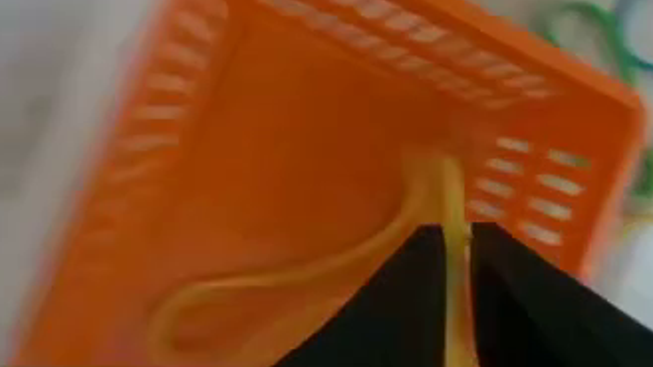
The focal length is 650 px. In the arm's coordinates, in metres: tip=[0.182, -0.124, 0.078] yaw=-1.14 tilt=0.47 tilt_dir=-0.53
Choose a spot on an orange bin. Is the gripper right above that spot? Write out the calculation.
Orange bin: at (264, 116)
Going straight down, the gripper lands at: (328, 185)
Error right in the image ≈ -0.018 m
Error up in the image ≈ 0.020 m
Image right, in the arm's axes = (cos(yaw), sin(yaw)) = (cos(-1.14), sin(-1.14)) = (0.418, -0.909)
Image up, in the arm's axes = (-sin(yaw), cos(yaw)) = (0.909, 0.418)
Move = error right * image right + error up * image up = -0.018 * (0.418, -0.909) + 0.020 * (0.909, 0.418) = (0.011, 0.025) m
New position = tip + move = (0.182, -0.124) + (0.011, 0.025) = (0.193, -0.099) m
Distance to move = sqrt(0.011^2 + 0.025^2) = 0.027 m
Lined up (within 0.02 m)? 0.027 >= 0.02, so no
